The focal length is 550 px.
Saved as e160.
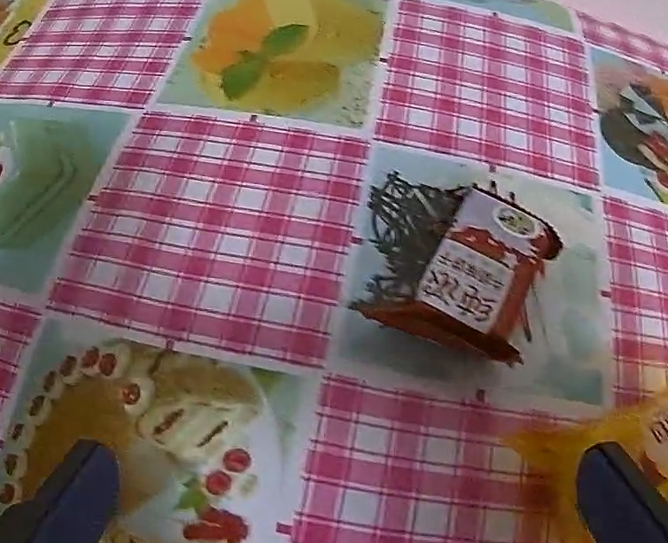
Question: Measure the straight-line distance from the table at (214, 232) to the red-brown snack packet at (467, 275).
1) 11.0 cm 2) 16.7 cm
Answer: 1)

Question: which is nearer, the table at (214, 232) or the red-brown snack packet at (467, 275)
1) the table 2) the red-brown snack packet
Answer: 2)

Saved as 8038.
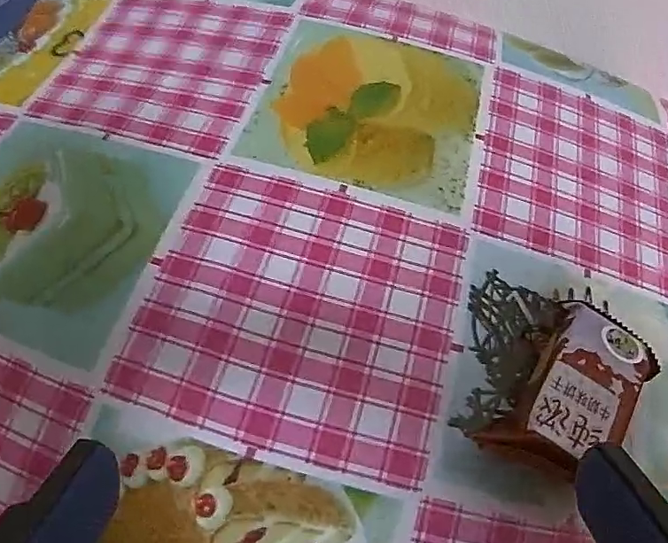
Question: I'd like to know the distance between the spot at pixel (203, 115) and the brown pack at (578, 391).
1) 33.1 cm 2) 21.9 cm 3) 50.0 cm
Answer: 2)

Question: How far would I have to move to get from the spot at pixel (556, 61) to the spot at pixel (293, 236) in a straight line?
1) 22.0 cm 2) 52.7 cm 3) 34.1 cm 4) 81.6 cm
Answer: 1)

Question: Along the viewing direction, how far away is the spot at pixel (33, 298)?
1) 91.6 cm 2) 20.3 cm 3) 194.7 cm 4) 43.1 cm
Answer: 2)

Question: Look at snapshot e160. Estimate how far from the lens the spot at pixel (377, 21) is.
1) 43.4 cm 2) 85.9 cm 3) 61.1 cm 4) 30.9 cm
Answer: 4)

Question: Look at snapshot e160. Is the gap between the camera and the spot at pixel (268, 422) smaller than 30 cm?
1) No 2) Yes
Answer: 2)

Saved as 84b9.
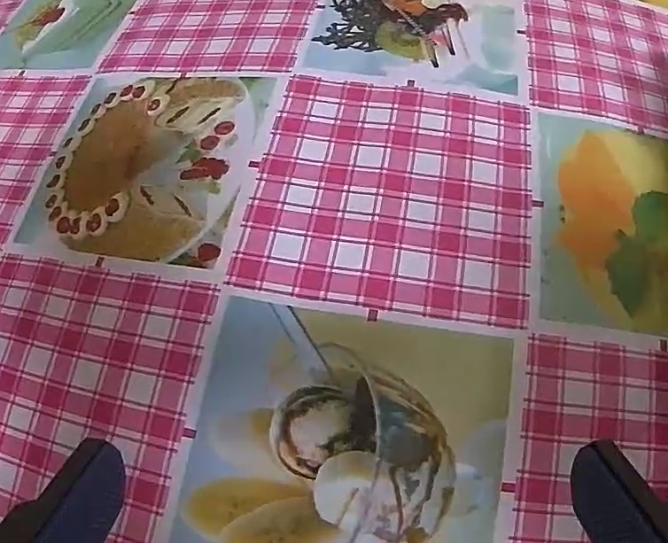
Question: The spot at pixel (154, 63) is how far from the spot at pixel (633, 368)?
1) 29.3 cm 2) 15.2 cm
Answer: 1)

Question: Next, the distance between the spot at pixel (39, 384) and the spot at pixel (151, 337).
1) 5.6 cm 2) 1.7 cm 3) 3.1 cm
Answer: 1)

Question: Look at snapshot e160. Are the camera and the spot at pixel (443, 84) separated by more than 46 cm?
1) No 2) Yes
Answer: 1)

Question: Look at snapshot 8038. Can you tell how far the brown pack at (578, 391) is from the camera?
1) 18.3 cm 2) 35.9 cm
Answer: 1)

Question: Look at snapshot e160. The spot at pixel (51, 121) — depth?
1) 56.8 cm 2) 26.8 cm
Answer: 2)

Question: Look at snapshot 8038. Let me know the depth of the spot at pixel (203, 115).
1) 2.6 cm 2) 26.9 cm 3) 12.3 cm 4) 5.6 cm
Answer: 2)

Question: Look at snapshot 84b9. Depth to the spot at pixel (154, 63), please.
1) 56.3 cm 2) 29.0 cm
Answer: 2)

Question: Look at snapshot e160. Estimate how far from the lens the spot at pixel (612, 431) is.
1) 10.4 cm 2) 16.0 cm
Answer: 2)

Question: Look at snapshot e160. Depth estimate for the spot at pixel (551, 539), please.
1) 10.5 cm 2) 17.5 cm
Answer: 2)

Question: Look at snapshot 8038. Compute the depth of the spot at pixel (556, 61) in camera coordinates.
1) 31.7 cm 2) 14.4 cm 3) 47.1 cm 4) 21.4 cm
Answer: 1)

